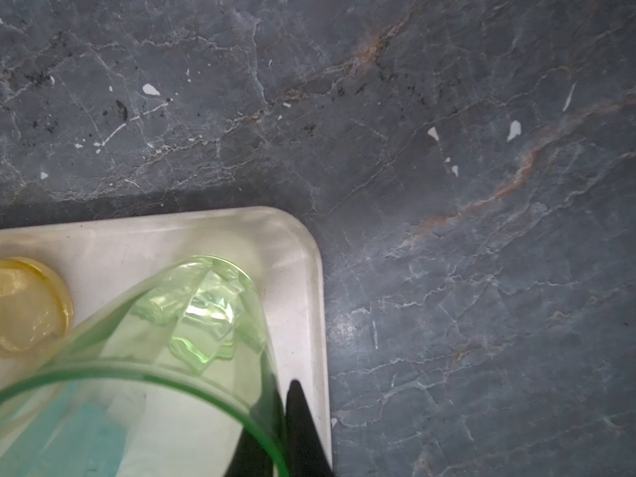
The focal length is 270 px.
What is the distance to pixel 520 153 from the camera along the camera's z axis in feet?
0.578

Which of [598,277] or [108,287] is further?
[598,277]

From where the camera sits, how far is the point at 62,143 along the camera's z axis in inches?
5.17

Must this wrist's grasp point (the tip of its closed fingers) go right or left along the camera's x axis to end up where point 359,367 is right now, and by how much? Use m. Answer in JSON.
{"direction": "right", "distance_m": 0.041}

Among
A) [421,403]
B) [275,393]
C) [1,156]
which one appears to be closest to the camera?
[275,393]

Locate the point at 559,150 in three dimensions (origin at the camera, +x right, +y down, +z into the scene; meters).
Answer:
(0.140, -0.048, 0.180)

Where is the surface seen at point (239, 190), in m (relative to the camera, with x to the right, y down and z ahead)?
(-0.047, -0.026, 0.152)

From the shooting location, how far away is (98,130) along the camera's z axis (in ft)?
0.438

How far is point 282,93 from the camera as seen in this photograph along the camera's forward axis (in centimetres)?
14.7

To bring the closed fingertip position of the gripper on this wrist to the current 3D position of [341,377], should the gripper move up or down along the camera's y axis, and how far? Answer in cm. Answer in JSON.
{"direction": "down", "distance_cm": 3.8}

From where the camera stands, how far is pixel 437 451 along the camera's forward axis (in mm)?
208

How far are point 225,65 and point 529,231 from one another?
20.4cm

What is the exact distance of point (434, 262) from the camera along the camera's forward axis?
0.180 meters

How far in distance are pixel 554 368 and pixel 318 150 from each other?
0.703 ft

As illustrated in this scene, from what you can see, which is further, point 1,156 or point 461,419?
point 461,419

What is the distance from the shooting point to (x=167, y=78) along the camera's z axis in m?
0.136

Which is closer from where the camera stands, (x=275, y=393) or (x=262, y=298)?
(x=275, y=393)

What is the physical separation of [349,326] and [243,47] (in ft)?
0.546

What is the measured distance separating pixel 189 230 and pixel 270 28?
0.369ft

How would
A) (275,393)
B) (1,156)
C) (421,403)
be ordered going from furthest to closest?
(421,403)
(1,156)
(275,393)

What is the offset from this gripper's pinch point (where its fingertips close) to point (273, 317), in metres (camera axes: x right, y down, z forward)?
(-0.015, -0.004, 0.073)

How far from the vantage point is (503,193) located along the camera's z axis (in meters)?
0.179

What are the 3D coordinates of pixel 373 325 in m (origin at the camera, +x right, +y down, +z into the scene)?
(0.034, 0.054, 0.182)

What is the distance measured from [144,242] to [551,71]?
248 millimetres

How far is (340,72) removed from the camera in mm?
151

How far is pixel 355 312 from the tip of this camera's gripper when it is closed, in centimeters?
9.3

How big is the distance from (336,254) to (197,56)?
130 millimetres
